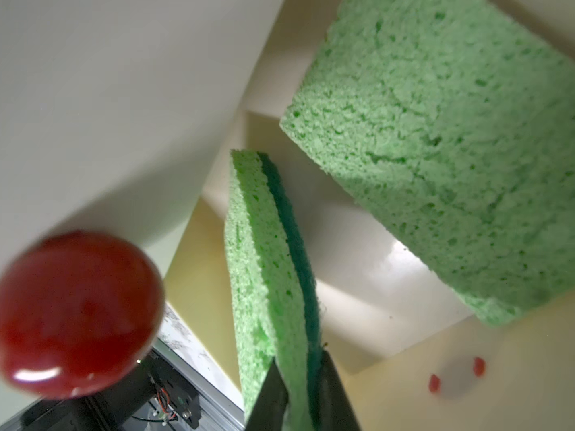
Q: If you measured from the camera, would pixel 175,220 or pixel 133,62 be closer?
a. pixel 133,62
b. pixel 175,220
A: a
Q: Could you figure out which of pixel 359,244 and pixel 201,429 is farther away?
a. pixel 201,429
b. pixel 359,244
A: a
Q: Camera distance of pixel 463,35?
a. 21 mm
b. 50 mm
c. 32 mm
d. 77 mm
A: d
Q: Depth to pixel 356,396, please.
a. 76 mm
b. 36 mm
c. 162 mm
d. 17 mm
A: c
